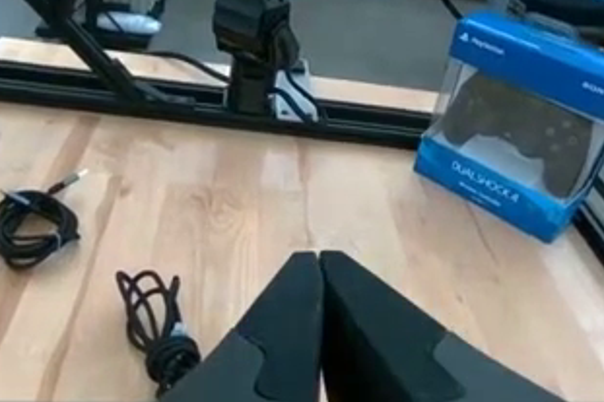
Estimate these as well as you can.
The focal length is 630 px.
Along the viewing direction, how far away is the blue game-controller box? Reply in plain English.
The blue game-controller box has a depth from the camera of 23.5 inches.
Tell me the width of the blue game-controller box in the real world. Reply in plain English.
The breadth of the blue game-controller box is about 6.7 inches.
